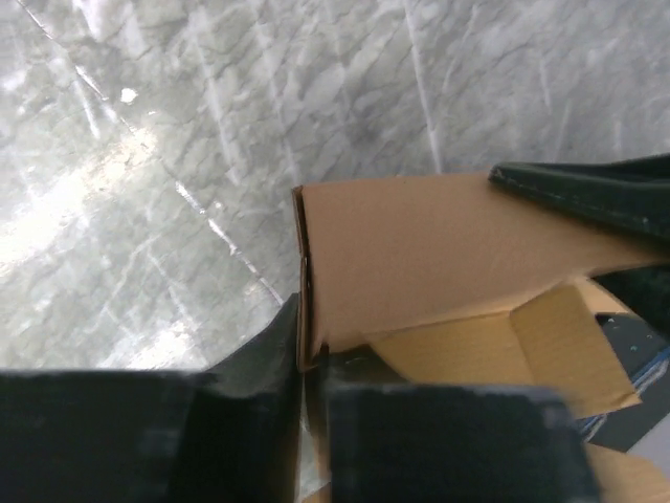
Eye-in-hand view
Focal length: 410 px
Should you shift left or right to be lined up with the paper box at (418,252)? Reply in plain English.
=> Relative to the gripper, the paper box at (418,252) is on the right.
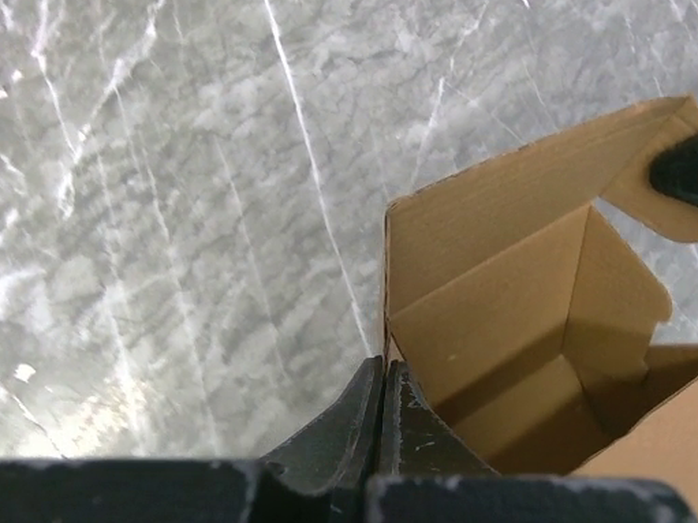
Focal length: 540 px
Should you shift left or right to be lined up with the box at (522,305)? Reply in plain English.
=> Relative to the gripper, the box at (522,305) is on the right.
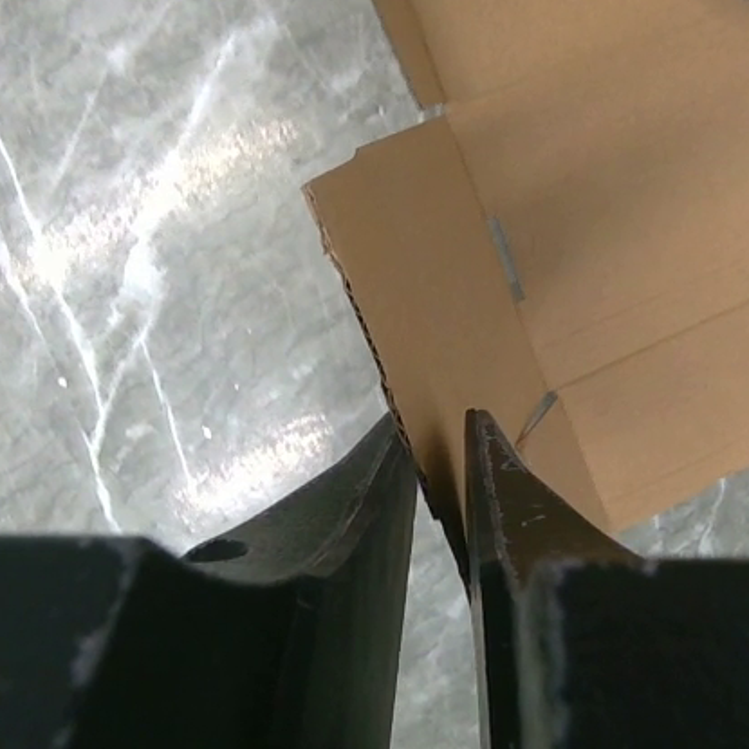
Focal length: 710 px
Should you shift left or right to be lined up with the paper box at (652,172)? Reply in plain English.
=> Relative to the gripper, the paper box at (652,172) is on the right.
